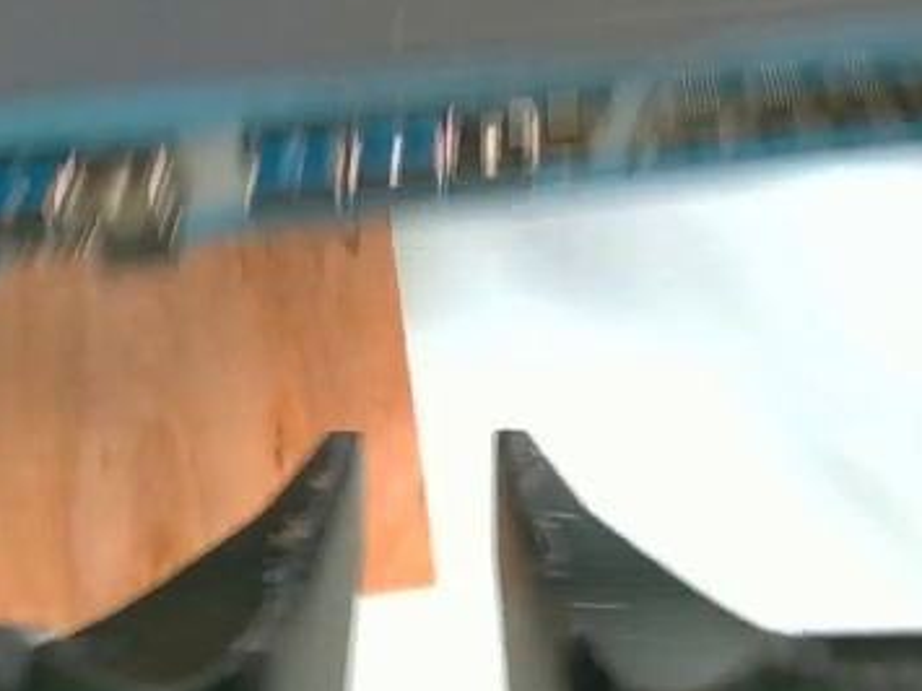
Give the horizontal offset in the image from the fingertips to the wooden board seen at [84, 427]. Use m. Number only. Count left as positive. +0.144
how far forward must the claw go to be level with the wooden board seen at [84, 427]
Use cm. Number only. 15.8
